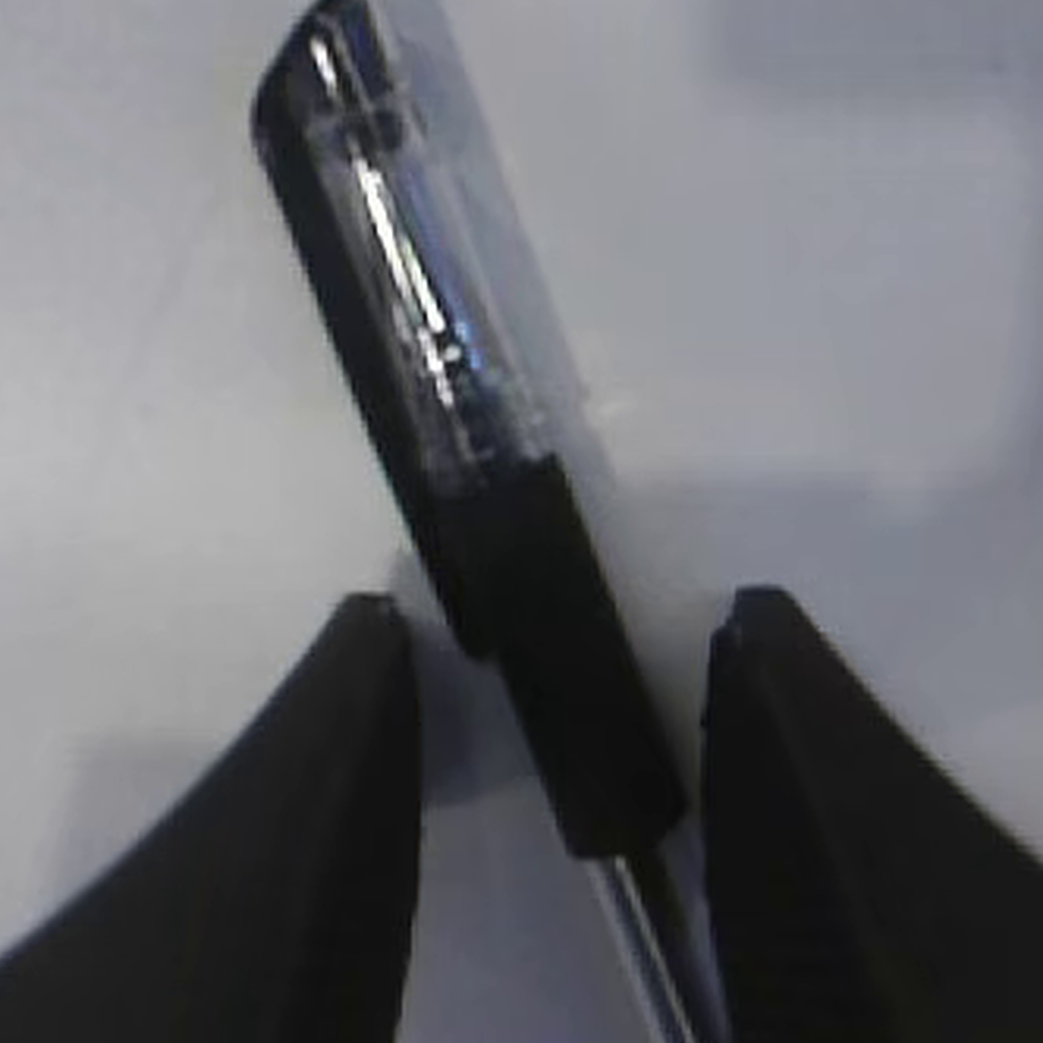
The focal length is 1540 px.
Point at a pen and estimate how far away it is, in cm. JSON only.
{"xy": [337, 130], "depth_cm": 12.1}
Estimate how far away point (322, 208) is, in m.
0.121
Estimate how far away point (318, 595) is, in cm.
12.5
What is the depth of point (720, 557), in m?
0.127
